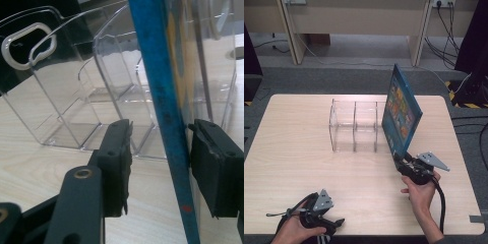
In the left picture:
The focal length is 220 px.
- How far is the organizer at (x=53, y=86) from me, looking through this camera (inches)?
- 10.3 in
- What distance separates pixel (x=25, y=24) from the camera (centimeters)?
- 27.3 cm
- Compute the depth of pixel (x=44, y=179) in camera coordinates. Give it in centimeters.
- 25.7 cm
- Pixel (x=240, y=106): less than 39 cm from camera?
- yes
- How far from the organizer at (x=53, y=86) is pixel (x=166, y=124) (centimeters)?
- 21.1 cm
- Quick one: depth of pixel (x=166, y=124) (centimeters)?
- 7.6 cm
